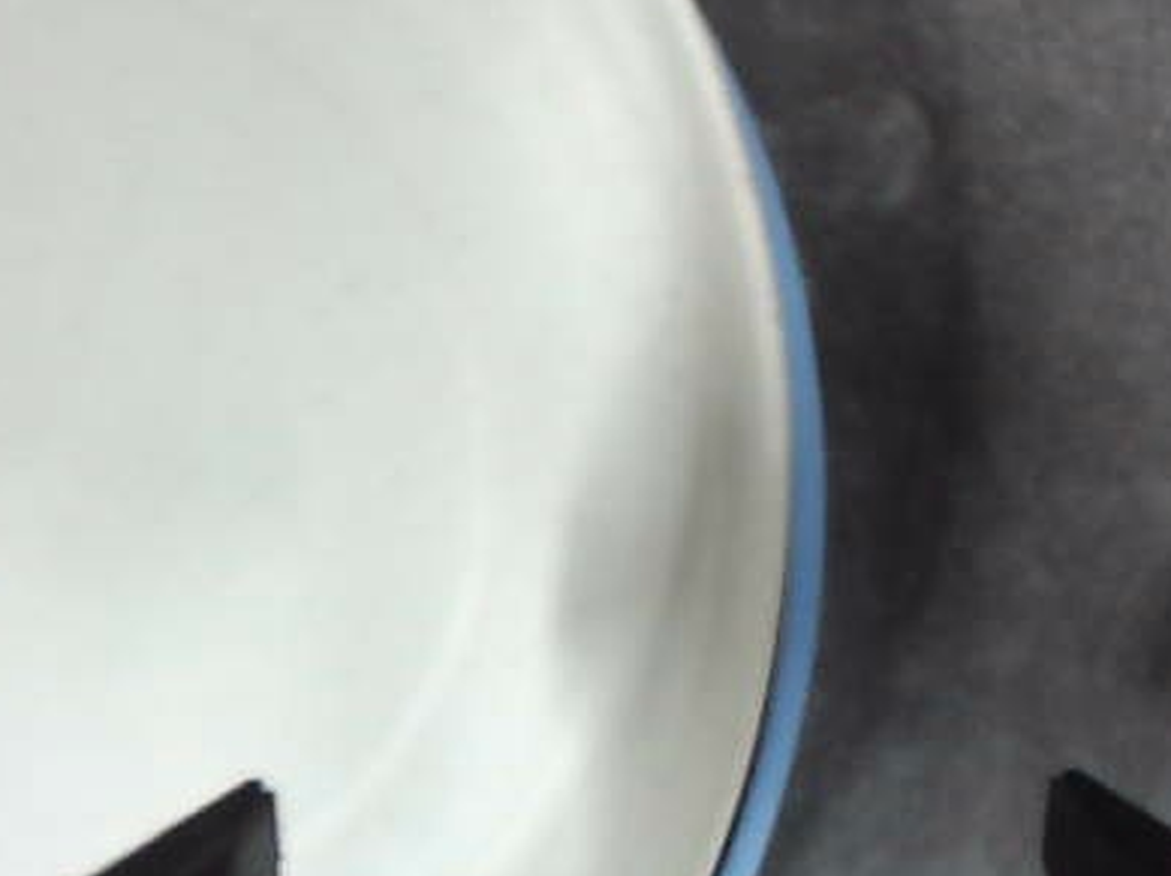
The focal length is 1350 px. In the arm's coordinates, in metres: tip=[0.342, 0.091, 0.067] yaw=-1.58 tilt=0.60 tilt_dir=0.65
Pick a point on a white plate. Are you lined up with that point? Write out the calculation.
White plate: pixel (188, 444)
Going straight down, the gripper lands at: (717, 804)
Offset right in the image ≈ -0.076 m
Offset up in the image ≈ 0.039 m
Image right, in the arm's axes = (cos(yaw), sin(yaw)) = (cos(-1.58), sin(-1.58)) = (-0.009, -1.000)
Image up, in the arm's axes = (-sin(yaw), cos(yaw)) = (1.000, -0.009)
Move = offset right × image right + offset up × image up = -0.076 × (-0.009, -1.000) + 0.039 × (1.000, -0.009) = (0.040, 0.076) m
Target = tip + move = (0.342, 0.091) + (0.040, 0.076) = (0.382, 0.167) m
Distance to move = √(0.040² + 0.076²) = 0.086 m
Lined up (within 0.02 m)? 0.086 ≥ 0.02, so no
